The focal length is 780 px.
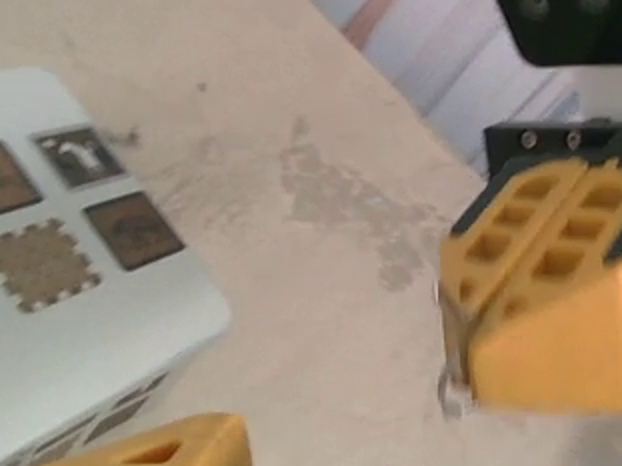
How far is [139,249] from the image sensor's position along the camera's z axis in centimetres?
39.5

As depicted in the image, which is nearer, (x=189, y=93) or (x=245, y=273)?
(x=245, y=273)

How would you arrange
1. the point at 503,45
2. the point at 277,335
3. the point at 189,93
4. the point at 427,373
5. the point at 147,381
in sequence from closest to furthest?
the point at 147,381 → the point at 277,335 → the point at 427,373 → the point at 189,93 → the point at 503,45

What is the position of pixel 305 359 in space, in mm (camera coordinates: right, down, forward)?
(-2, 80, 518)

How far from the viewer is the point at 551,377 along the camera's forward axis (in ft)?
0.520

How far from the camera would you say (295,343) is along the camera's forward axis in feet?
1.713

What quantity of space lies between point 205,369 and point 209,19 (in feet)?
1.121

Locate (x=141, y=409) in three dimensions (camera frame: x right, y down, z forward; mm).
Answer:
(-88, 92, 441)

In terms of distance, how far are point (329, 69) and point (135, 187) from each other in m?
0.365

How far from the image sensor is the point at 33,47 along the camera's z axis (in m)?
0.564

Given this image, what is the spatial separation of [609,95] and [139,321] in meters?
0.240

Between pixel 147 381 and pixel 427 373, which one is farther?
pixel 427 373

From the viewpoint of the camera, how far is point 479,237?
186 millimetres

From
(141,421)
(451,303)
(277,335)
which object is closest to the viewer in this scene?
(451,303)

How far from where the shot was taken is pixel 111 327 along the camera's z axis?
36.4cm

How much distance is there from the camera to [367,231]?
2.052 feet

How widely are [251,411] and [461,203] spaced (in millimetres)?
324

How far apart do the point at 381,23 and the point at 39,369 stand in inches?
23.81

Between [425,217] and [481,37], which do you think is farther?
[481,37]

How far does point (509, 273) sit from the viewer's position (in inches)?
6.70

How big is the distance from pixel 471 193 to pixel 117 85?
336 mm

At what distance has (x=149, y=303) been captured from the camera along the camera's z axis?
381mm

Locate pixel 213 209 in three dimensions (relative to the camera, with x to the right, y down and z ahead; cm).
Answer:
(-6.6, -1.8, 55.7)
